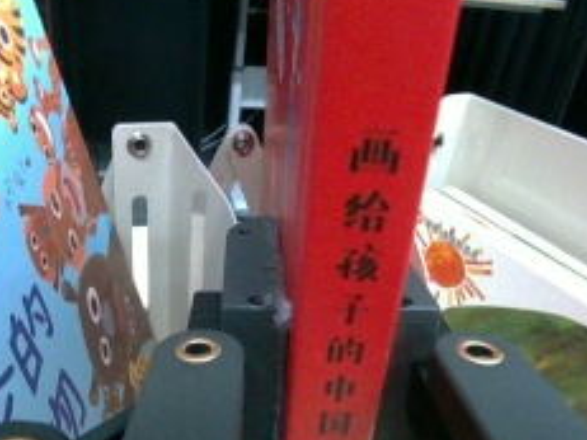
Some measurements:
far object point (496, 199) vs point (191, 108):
point (191, 108)
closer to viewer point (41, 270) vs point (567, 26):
point (41, 270)
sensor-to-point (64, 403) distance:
5 inches
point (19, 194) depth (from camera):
5 inches
